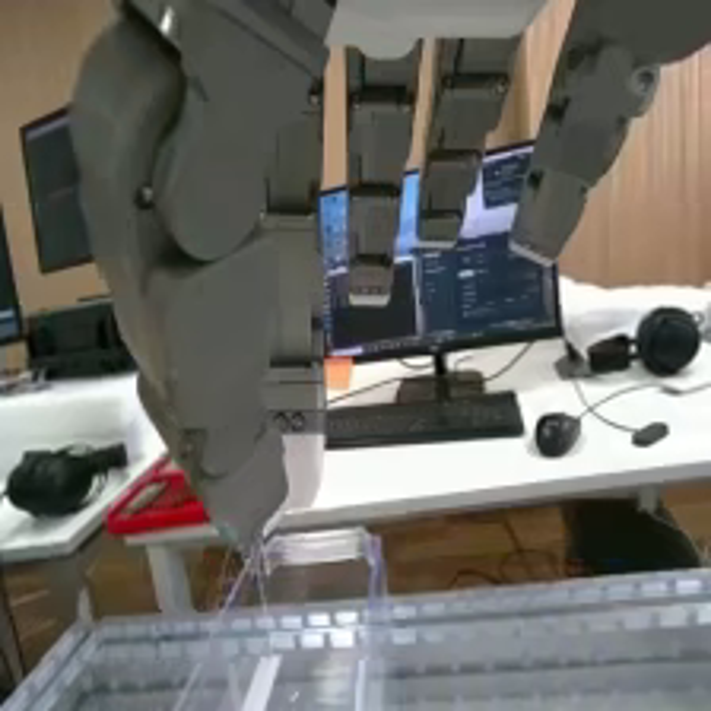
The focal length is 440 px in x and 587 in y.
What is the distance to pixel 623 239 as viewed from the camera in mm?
2274

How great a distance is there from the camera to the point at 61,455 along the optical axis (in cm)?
78.3

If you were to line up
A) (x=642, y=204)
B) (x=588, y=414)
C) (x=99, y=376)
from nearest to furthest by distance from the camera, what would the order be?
(x=588, y=414), (x=99, y=376), (x=642, y=204)

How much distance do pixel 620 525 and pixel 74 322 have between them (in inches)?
51.30

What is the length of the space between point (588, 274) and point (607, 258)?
0.381 ft

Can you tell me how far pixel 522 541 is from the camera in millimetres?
1709

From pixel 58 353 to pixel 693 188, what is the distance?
9.332 feet

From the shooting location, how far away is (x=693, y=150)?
2.247 meters

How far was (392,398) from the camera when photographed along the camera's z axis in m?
1.023

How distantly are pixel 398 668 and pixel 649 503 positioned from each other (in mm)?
908

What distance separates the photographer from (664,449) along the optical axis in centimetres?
63.7

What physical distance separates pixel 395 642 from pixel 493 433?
0.491m

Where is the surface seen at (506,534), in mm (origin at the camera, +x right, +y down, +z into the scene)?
(593, 553, 1760)

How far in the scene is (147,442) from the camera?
3.186 feet

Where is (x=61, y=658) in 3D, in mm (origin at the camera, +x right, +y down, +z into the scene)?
(-254, 196, 368)

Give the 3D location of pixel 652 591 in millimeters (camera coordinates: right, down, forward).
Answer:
(224, 138, 330)

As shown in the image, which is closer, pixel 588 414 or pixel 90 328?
pixel 588 414

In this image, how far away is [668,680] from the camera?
27.1 centimetres

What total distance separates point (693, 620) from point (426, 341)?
70.7 centimetres

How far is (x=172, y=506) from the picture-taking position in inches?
27.35

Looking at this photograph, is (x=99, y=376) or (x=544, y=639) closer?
(x=544, y=639)

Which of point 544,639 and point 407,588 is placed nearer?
point 544,639

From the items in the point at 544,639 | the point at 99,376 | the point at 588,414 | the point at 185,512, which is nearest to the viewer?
the point at 544,639
